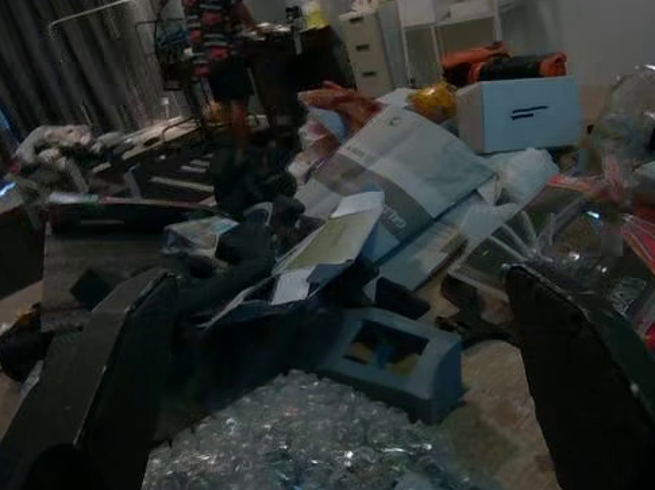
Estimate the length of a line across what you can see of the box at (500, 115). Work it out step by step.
Actual size ≈ 11.8 cm
Opposite edges: (457, 119), (580, 110)
Apparent size = √((580 - 457)² + (119 - 110)²) = 123 px
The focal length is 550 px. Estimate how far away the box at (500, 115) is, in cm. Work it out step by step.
Distance = focal length × actual size / apparent size = 550 × 11.8 / 123 = 52.8 cm
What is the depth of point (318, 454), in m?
0.232
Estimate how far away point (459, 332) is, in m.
0.340
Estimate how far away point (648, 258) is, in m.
0.340
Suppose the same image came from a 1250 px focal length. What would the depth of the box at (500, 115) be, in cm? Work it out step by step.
Distance = focal length × actual size / apparent size = 1250 × 11.8 / 123 = 119.9 cm
